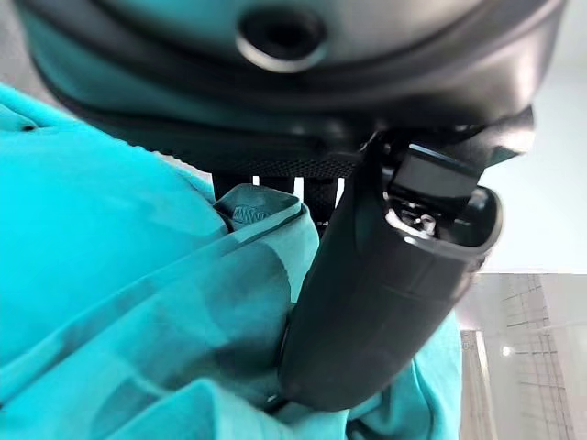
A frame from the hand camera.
Which has the larger depth value, point column 349, row 64 or point column 426, row 360? Answer in a sentence. Answer: Point column 426, row 360 is farther.
I'd like the distance from the camera to point column 49, row 309. Tell me briefly. Answer: About 3.8 in from the camera.
What distance separates point column 155, row 356 from the camera? Tell me briefly. Answer: 2.9 in from the camera.
